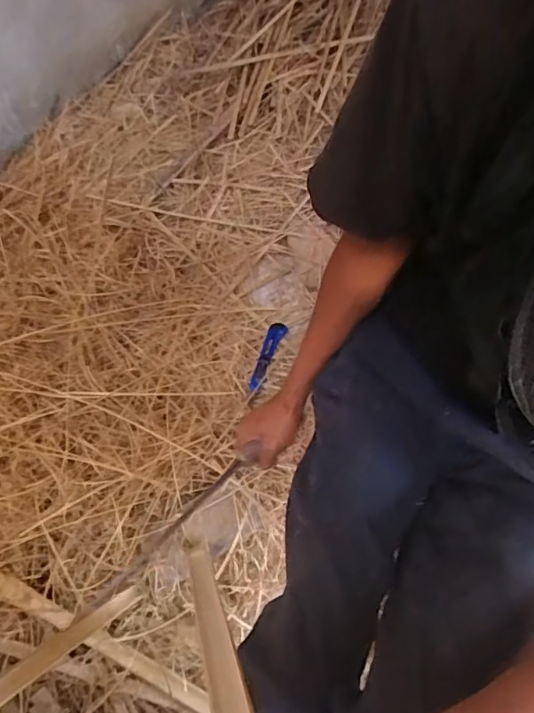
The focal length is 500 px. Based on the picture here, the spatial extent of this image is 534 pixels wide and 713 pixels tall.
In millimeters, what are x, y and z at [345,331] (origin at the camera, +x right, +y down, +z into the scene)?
(96, -31, 613)

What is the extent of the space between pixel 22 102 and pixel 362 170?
96.1 cm

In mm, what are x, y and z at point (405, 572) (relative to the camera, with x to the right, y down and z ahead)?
(137, 214, 496)

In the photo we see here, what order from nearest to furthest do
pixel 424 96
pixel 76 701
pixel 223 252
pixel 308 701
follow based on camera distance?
1. pixel 424 96
2. pixel 308 701
3. pixel 76 701
4. pixel 223 252

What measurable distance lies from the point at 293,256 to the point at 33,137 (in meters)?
0.634

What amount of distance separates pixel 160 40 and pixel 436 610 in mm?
1243

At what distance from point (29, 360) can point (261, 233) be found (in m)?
0.499

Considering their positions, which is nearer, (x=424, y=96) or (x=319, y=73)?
(x=424, y=96)

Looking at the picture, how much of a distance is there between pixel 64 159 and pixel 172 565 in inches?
34.10

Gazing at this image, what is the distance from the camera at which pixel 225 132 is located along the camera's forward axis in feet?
3.552

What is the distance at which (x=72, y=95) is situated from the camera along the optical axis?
1.115 m

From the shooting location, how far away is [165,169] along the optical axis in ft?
3.508

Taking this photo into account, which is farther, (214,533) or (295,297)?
(295,297)

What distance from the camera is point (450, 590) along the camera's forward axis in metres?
0.450

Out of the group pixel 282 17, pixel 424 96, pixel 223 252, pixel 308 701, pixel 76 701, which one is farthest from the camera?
pixel 282 17

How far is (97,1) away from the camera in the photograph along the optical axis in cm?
102.1

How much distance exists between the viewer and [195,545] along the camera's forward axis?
2.721 ft

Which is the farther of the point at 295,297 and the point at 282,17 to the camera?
the point at 282,17

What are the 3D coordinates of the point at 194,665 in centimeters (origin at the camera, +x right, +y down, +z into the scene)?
(-11.5, 49.3, 80.1)

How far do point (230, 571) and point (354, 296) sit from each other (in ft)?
1.672

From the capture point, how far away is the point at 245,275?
1.000 meters

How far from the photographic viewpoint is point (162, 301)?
935mm

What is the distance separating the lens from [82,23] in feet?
3.367
